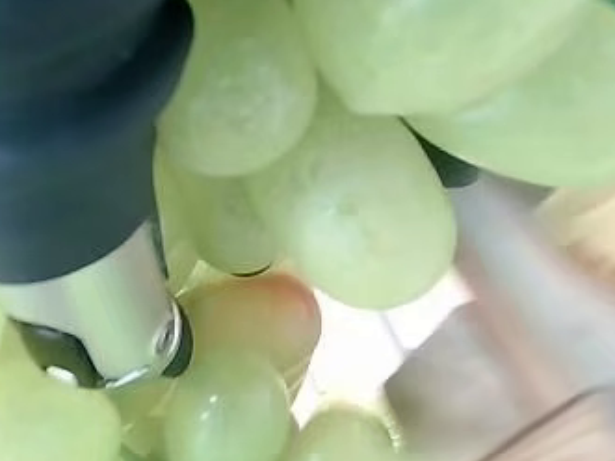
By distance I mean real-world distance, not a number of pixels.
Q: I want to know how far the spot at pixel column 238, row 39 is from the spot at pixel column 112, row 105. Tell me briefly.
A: Somewhere around 2.0 centimetres.
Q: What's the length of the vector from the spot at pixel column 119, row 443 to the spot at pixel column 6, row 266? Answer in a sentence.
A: I'd say 4.1 centimetres.
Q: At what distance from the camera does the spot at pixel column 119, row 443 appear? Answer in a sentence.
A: It's about 8.9 centimetres away.
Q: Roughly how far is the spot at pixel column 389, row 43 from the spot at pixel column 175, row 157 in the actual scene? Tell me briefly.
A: roughly 2.9 centimetres
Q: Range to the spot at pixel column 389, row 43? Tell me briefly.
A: Depth: 6.3 centimetres.
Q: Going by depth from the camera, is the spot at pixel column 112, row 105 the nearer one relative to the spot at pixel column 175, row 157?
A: Yes.
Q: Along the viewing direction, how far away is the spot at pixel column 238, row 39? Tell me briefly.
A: Around 6.5 centimetres.
